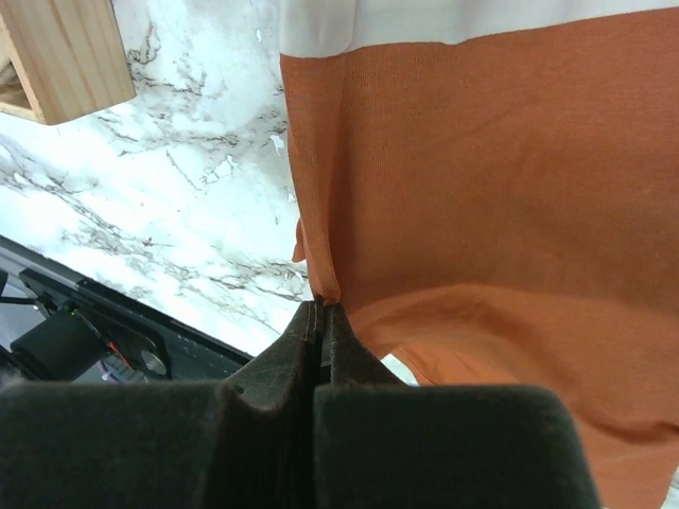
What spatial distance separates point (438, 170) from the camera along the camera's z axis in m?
0.159

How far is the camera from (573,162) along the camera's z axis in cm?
13.8

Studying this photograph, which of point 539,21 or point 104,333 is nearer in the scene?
point 539,21

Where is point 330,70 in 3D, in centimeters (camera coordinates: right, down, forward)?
(-0.5, -6.9, 15.2)

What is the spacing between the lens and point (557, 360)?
0.178 metres

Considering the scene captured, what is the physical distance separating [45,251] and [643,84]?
46.3cm

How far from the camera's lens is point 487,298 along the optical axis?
179mm

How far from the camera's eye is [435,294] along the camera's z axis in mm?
188

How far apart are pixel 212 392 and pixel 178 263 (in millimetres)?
272

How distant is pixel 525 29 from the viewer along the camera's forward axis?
0.124 meters

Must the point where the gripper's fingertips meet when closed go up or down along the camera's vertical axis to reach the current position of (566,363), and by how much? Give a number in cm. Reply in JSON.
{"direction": "down", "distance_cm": 2.6}

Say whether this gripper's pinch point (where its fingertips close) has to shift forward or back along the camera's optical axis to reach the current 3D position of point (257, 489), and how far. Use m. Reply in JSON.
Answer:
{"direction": "back", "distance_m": 0.097}

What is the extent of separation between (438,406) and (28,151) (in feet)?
1.213

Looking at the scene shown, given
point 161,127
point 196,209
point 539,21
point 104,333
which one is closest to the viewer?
point 539,21

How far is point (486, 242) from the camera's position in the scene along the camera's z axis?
6.59 inches

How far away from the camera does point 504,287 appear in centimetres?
17.4

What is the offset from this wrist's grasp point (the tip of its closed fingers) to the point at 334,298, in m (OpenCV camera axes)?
(0.003, -0.004, 0.005)

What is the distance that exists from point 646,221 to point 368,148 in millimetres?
99

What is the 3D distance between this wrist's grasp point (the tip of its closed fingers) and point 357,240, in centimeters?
4.7

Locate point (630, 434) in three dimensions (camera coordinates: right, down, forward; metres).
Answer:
(0.125, 0.077, 0.178)

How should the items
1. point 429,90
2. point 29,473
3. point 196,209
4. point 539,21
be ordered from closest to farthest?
point 29,473 < point 539,21 < point 429,90 < point 196,209

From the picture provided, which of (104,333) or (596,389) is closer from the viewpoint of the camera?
(596,389)

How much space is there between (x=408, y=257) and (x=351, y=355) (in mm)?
97

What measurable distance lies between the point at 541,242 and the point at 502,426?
143 millimetres

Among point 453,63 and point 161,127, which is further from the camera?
point 161,127

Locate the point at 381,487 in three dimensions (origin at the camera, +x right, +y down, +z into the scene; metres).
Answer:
(0.003, 0.016, 0.028)

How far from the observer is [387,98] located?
152 mm
